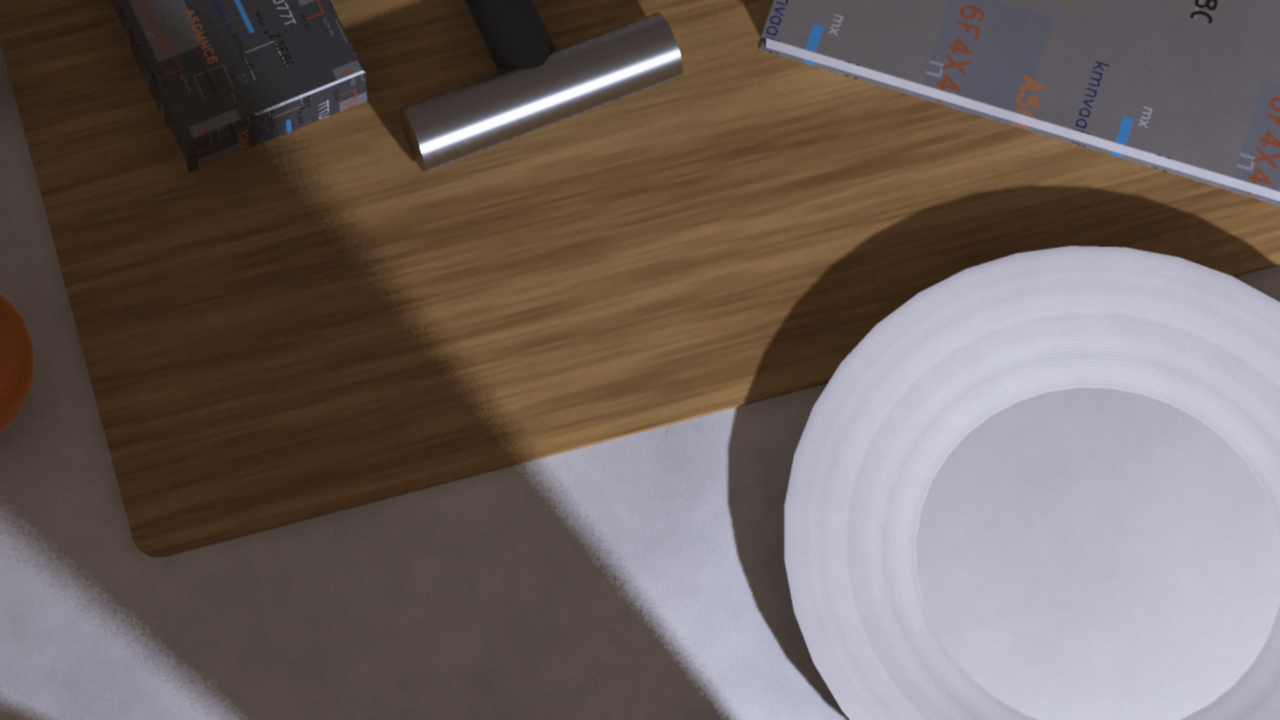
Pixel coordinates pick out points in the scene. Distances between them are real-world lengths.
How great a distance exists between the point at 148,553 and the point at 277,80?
194mm

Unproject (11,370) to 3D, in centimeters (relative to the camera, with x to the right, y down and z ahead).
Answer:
(-23.5, 0.4, 165.7)

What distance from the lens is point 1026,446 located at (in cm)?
170.5

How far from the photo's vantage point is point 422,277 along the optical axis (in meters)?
1.727

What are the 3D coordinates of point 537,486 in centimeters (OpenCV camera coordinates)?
(-3.9, 4.8, 169.7)

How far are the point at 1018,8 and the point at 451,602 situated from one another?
333 mm

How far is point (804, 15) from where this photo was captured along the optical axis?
176.2 cm

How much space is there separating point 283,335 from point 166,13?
13.7cm

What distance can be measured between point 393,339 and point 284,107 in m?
0.101

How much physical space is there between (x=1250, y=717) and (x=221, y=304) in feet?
1.395

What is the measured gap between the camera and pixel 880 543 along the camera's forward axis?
5.521 feet

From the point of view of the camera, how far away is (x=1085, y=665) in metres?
1.671

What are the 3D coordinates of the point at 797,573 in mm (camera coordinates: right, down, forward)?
(59, 80, 1662)

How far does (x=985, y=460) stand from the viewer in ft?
5.585

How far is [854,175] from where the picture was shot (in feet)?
5.739

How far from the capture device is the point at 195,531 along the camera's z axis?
1683 mm

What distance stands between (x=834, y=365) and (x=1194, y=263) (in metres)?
0.145

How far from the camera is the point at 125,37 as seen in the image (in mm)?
1760
